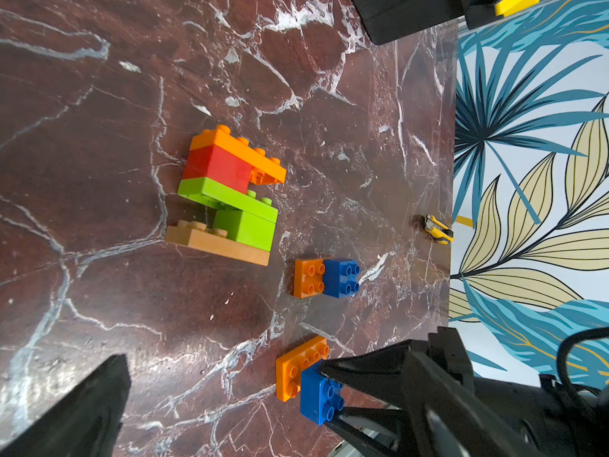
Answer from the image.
Vertically, in the gripper's view, how far is the small blue lego brick at pixel (321, 400) from the jaws' center line? Answer in a sentence.
It's 13.8 cm down.
How far is it from the fingertips to the orange oblong brick at pixel (289, 365)? Answer in a sentence.
The gap is 17.5 cm.
Exercise: find the lateral displacement from the fingertips to the small blue lego brick at pixel (321, 400). Answer in a sentence.
That's 4.4 cm to the right.
